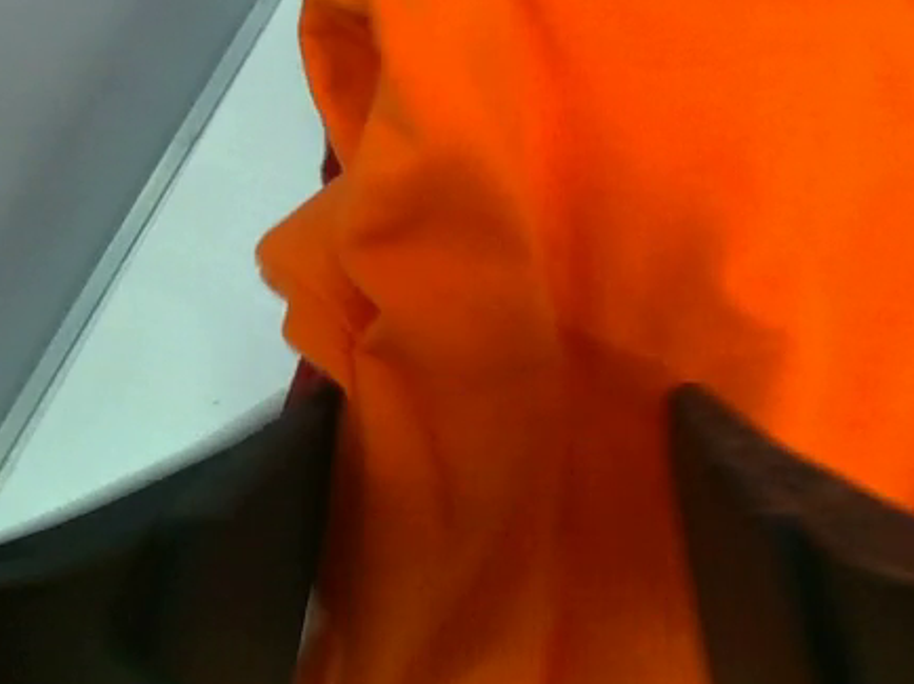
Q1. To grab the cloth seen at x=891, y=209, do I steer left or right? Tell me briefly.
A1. Right, I think.

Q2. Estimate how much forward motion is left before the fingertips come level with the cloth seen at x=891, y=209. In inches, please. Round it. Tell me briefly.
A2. Looks like 1 inch.

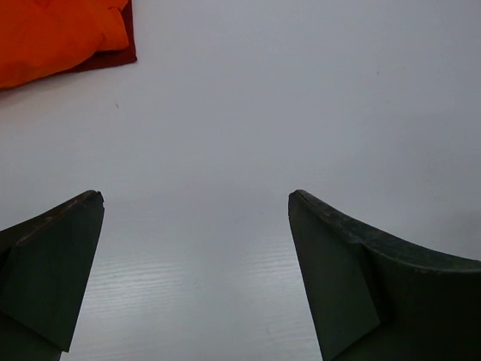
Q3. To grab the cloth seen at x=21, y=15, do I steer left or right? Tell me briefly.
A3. Left, I think.

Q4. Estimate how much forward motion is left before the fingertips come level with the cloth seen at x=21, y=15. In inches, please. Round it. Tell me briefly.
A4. Looks like 12 inches.

